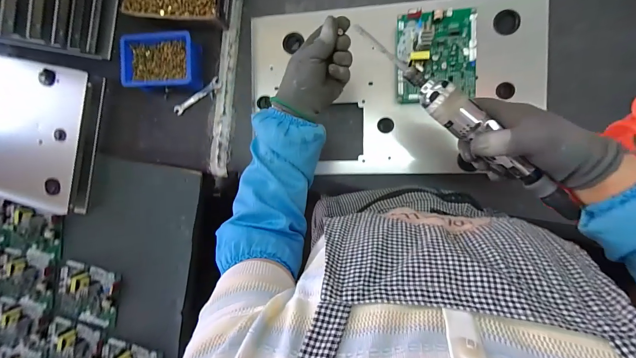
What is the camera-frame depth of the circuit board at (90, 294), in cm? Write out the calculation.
Opposite edges: (55, 295), (117, 312)
True size across the line of sight ≈ 14.4 cm
Size in pixels = √((117 − 55)² + (312 − 295)²) = 64 px
Focal length ≈ 280 px
Distance = focal length × true size / size in pixels = 280 × 14.4 / 64 = 63.0 cm
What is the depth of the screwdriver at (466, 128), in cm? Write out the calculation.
Opposite edges: (357, 24), (545, 204)
True size across the line of sight ≈ 30.0 cm
Size in pixels = √((545 − 357)² + (204 − 24)²) = 260 px
Distance = focal length × true size / size in pixels = 280 × 30.0 / 260 = 32.3 cm
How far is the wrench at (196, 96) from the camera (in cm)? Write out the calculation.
Opposite edges: (174, 113), (219, 80)
True size across the line of sight ≈ 11.7 cm
Size in pixels = √((219 − 174)² + (113 − 80)²) = 56 px
Distance = focal length × true size / size in pixels = 280 × 11.7 / 56 = 58.5 cm
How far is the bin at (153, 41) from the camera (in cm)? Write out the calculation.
Opposite edges: (120, 61), (201, 61)
True size across the line of sight ≈ 16.6 cm
Size in pixels = 201 − 120 = 81 px
Distance = focal length × true size / size in pixels = 280 × 16.6 / 81 = 57.4 cm
